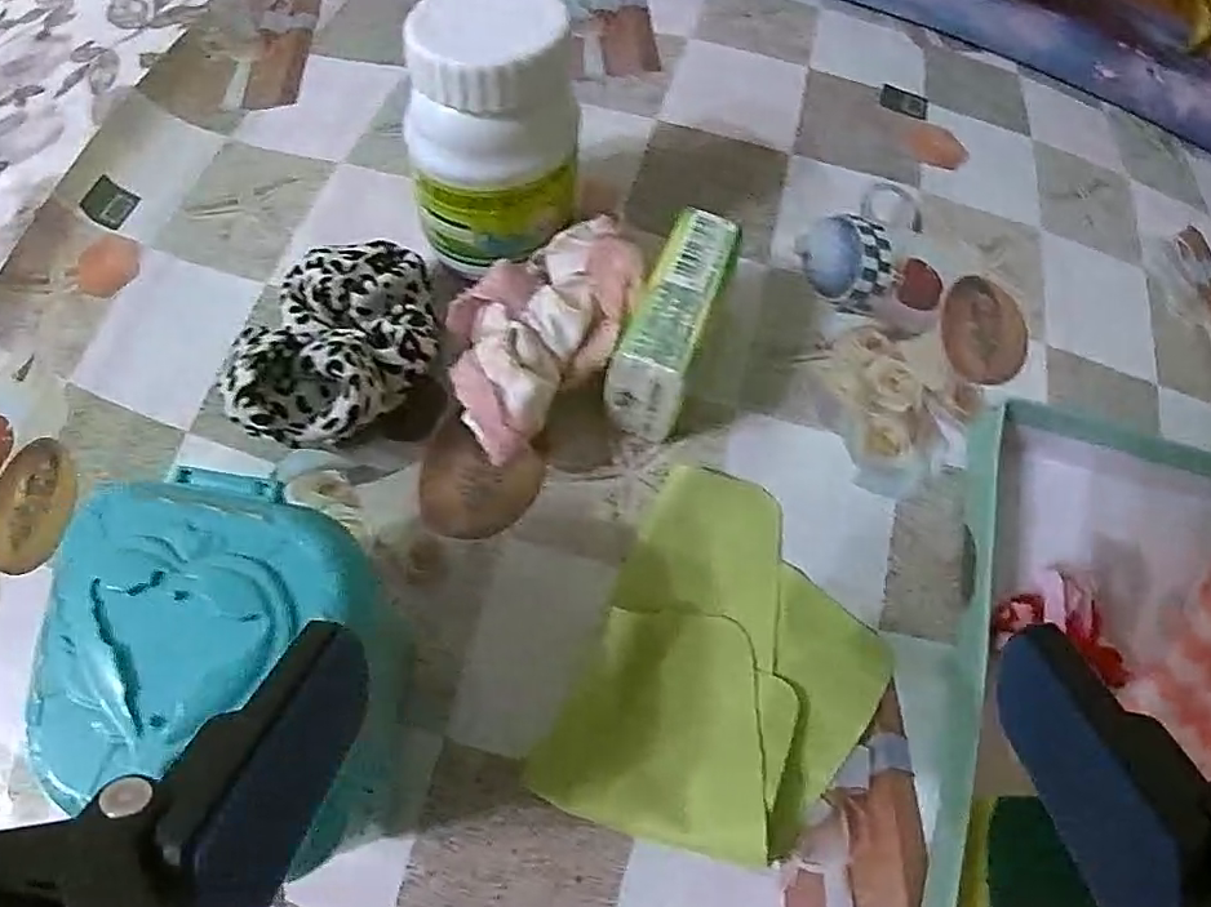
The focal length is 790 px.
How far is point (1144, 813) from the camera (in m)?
0.067
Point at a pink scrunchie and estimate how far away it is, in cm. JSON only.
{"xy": [540, 324], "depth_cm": 24.1}
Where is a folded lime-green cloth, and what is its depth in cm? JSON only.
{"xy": [714, 692], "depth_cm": 22.7}
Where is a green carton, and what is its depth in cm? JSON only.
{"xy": [675, 324], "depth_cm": 23.5}
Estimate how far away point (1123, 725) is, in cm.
8.1
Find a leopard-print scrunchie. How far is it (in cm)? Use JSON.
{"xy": [340, 343], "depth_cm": 22.1}
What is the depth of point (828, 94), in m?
0.366
